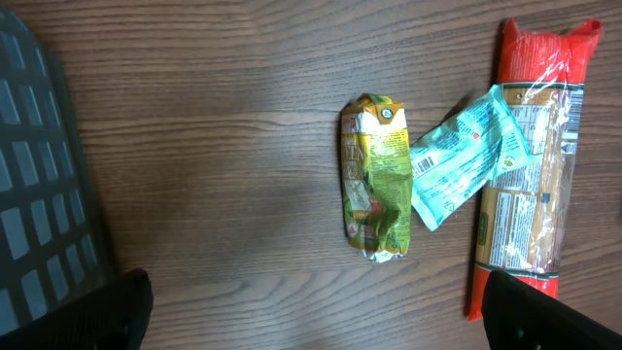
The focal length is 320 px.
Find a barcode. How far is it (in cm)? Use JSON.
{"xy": [575, 93], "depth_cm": 28.6}
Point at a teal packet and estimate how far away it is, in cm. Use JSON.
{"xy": [473, 149], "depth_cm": 29.1}
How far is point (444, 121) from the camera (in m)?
0.317
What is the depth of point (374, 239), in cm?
27.5
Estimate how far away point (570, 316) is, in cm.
6.6
